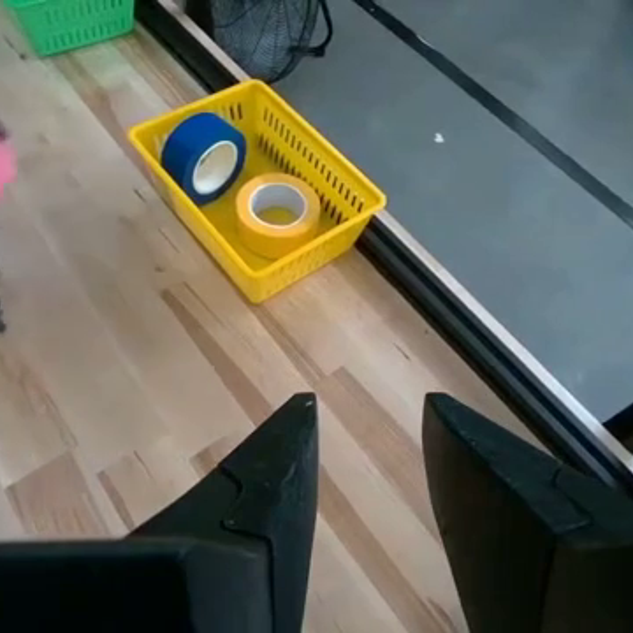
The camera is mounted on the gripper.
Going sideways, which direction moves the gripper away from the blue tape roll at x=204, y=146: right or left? right
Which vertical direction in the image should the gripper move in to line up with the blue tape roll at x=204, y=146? up
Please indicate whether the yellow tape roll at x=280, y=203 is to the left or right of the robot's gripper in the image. left
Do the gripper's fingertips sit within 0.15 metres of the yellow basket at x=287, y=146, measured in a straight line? no
